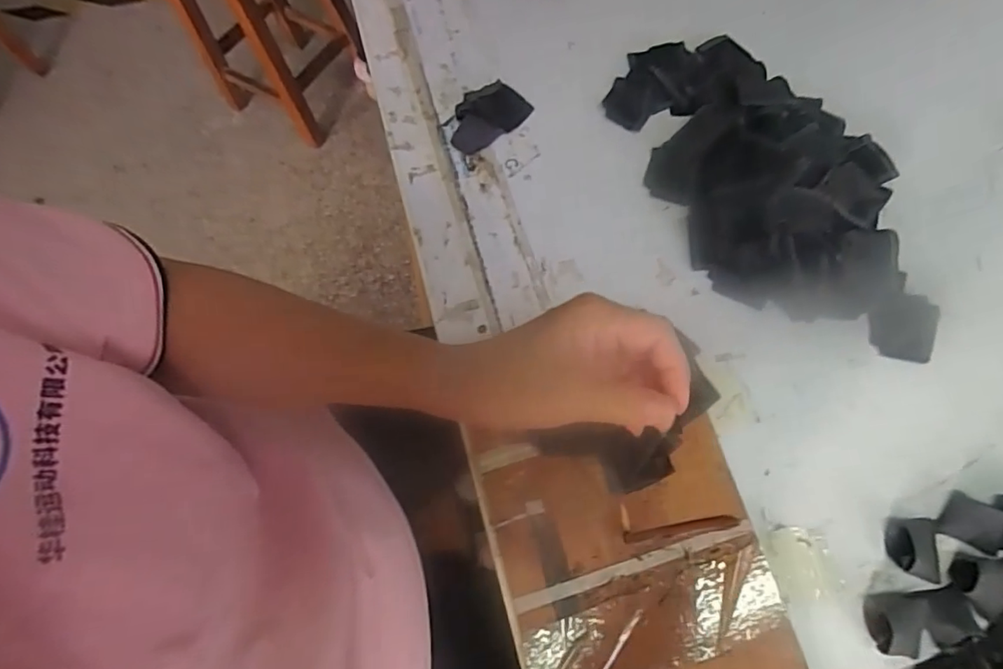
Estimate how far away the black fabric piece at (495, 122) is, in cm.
51.1
